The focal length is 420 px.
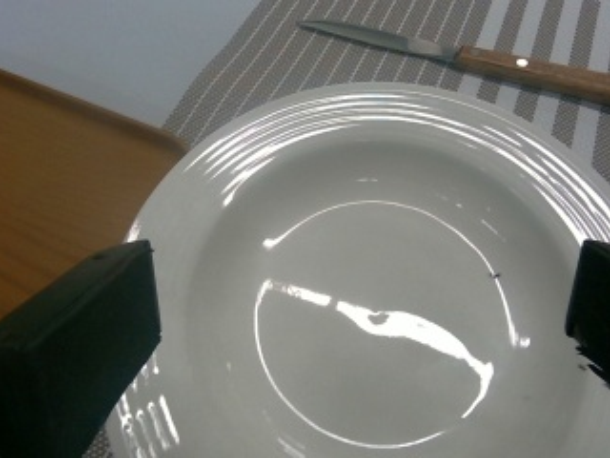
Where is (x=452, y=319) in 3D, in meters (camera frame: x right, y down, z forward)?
(0.062, 0.038, 0.171)

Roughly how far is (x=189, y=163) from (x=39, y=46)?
189 mm

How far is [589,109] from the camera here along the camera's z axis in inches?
8.97

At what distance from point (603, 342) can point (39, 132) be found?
0.920 feet

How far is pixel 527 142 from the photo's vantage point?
180mm

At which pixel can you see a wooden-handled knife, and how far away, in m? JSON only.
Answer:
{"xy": [492, 62], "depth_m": 0.237}

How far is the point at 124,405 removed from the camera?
0.470ft

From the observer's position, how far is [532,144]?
0.179 metres

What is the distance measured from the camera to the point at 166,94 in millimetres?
257

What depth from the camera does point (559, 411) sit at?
14.1 centimetres

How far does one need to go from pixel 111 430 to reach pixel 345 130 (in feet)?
0.496

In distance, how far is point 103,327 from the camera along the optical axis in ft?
0.232

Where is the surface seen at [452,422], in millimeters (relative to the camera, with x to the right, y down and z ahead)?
(56, 73, 154)

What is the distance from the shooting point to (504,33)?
262mm

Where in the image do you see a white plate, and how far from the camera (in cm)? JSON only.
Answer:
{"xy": [378, 163], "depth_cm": 19.6}

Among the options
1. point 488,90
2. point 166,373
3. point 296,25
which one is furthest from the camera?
point 296,25

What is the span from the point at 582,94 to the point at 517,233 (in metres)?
0.113

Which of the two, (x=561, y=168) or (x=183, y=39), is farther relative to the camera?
(x=183, y=39)

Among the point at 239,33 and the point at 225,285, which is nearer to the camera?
the point at 225,285
